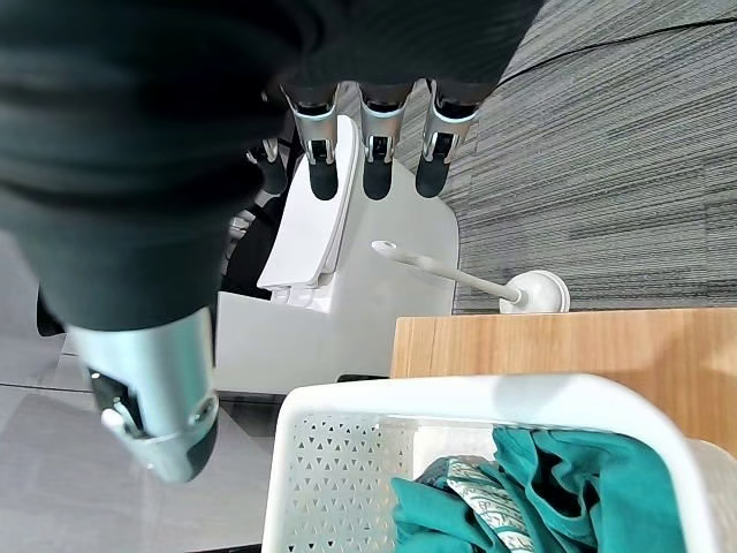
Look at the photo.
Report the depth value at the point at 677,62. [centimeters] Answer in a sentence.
Along the camera's viewing axis, the point at 677,62 is 70.4 centimeters out.
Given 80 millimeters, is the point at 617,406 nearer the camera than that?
No.
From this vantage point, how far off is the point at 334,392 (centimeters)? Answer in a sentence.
The point at 334,392 is at a depth of 29.9 centimeters.
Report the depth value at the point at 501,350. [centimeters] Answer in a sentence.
The camera is separated from the point at 501,350 by 34.8 centimeters.
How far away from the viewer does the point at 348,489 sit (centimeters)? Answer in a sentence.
Relative to the camera, the point at 348,489 sits at a depth of 33.6 centimeters.
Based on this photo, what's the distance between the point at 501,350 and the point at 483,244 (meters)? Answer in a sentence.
A straight line from the point at 501,350 to the point at 483,244 would be 0.657 meters long.
